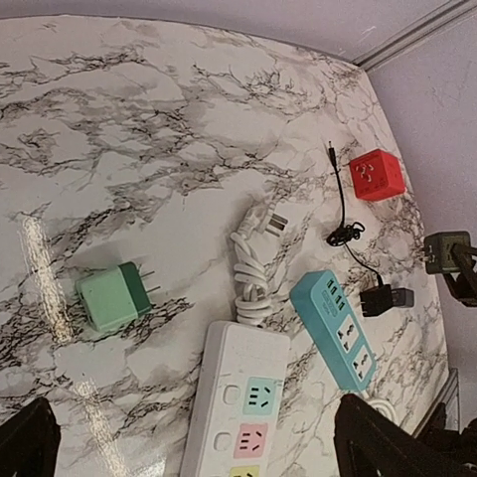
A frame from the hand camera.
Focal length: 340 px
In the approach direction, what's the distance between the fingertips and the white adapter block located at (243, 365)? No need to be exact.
about 6 in
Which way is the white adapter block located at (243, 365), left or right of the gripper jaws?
right
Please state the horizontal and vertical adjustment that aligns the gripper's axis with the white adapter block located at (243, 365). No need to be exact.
right: 2 in, down: 5 in
